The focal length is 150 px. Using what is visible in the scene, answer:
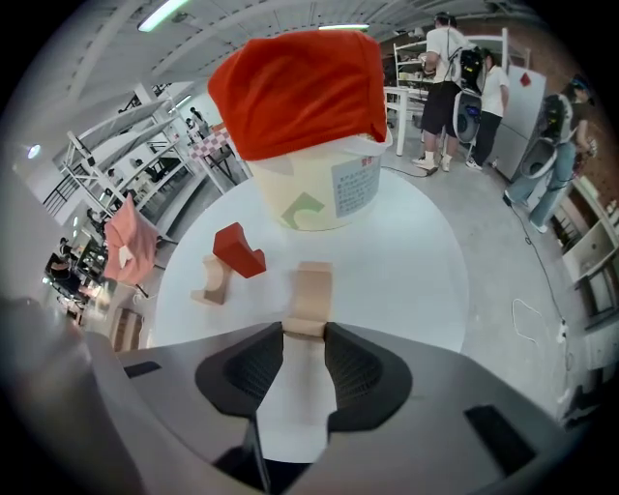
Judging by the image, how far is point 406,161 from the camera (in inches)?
50.24

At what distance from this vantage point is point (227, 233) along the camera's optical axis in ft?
0.420

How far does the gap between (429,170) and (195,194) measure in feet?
11.153

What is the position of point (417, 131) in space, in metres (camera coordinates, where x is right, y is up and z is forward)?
(1.952, 2.080, 1.750)

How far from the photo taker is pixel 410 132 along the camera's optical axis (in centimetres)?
174.0

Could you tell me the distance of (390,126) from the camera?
1975 millimetres

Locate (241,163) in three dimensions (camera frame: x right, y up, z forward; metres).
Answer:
(-0.708, 0.938, 1.366)

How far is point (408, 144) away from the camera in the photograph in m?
1.503

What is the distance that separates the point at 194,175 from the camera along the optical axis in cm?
242.3

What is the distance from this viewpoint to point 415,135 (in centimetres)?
165.9

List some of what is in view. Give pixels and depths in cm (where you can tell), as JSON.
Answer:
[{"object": "tan arch block", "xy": [209, 281]}, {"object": "container", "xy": [318, 198]}, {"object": "red block", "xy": [240, 252], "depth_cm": 13.4}]

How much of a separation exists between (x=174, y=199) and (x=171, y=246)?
3.911ft

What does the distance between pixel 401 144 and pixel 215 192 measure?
255.0 cm

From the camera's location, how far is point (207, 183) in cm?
227.0
